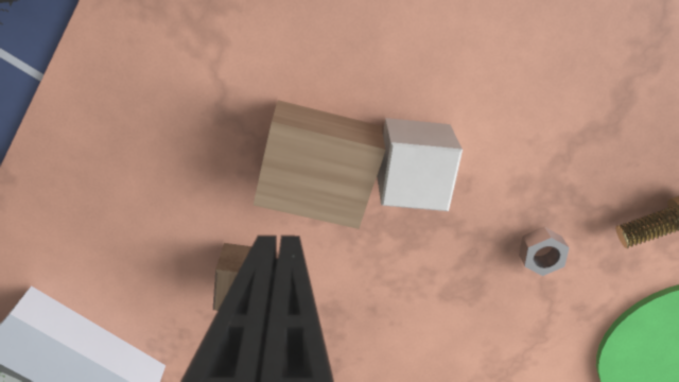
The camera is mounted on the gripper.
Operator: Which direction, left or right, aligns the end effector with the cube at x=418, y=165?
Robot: right
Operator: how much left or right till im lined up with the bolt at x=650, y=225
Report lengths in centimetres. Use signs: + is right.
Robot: 15.8
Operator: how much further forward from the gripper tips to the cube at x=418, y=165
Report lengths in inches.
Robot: 3.7
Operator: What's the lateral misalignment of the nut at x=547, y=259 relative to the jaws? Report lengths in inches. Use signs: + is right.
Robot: 4.6
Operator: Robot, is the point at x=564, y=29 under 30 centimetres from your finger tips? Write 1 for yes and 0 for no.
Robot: 1
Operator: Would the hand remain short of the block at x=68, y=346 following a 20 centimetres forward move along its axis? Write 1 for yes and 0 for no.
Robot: 0
